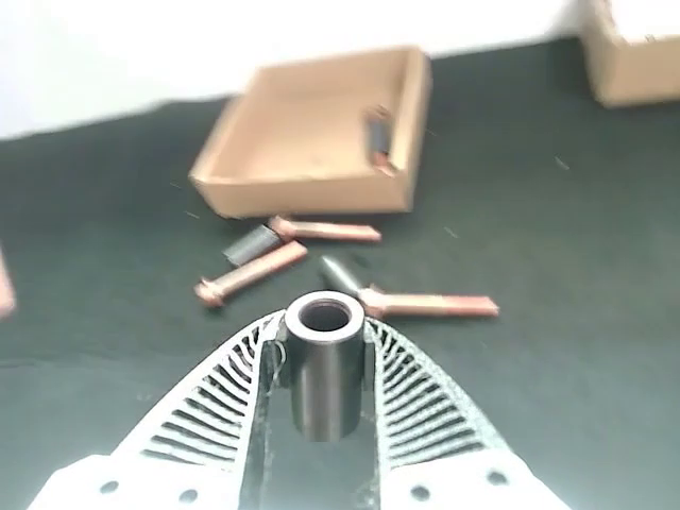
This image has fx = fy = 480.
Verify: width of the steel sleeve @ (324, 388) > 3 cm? no
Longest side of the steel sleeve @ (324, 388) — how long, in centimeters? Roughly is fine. 4
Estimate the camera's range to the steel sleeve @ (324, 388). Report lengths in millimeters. 125
